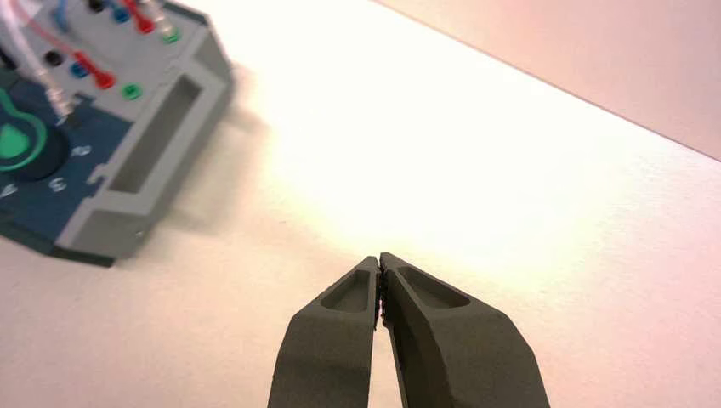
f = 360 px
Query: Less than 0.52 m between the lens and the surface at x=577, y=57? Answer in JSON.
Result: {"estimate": true}
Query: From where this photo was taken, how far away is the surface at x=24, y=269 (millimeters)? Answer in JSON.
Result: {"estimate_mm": 318}
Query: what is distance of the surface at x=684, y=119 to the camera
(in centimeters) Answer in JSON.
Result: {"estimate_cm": 35.8}
